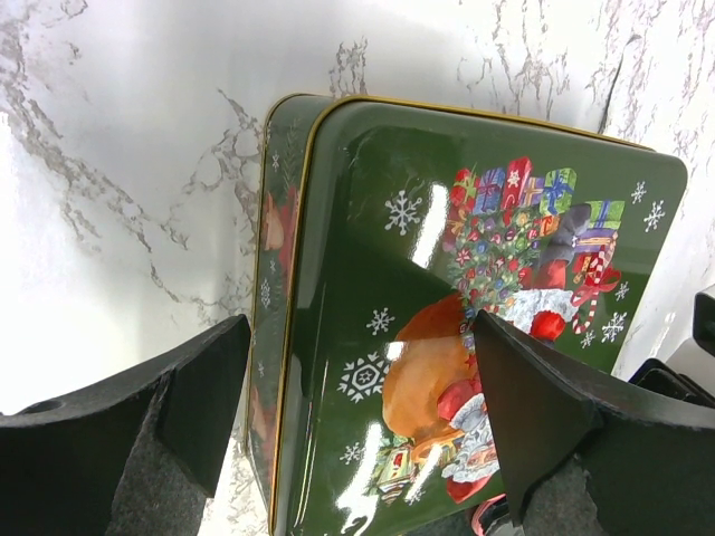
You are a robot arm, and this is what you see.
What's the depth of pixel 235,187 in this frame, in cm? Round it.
16

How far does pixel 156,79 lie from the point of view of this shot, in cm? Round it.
14

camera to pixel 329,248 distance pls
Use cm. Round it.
12

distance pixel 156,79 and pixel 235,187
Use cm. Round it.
4

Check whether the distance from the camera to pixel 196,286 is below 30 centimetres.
Yep.

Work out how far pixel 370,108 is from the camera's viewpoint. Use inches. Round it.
4

